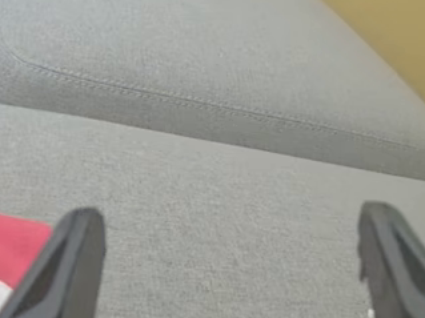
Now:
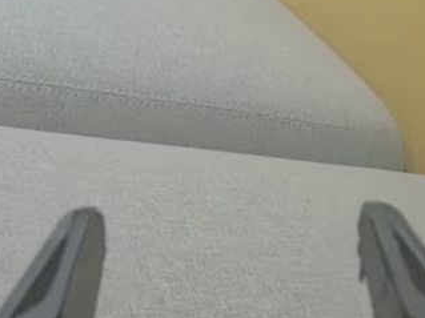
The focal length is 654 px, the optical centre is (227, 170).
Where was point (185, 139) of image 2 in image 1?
[256, 145]
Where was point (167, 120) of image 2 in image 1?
[240, 127]
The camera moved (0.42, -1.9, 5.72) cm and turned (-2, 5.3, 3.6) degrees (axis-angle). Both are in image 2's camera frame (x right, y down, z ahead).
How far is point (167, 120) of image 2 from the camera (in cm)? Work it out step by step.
In image 1: (240, 127)
Lens distortion: small
Without the rotation = (240, 127) rotated by (2, -5.3, -3.6) degrees = (176, 105)
Disparity in y = 105 - 120 = -15 px
Pixels from centre = 105 - 170 = -65 px
Depth = (focal length * move down - pixels from centre * move ahead) / disparity = (654 * (-1.9) - (-65) * 5.72) / (-15) = (-1242.6 - (-371.8)) / (-15) = -870.8 / (-15) = 58.1 cm
